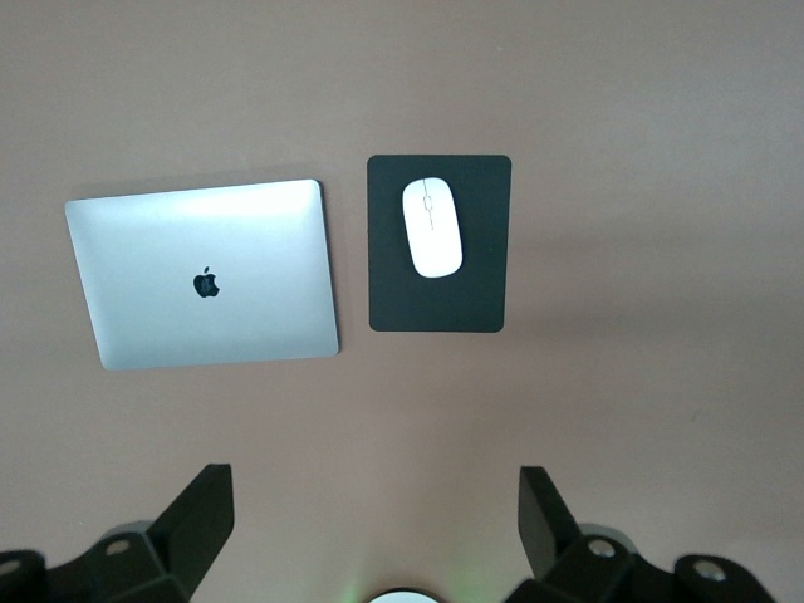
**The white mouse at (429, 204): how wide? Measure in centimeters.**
5.7

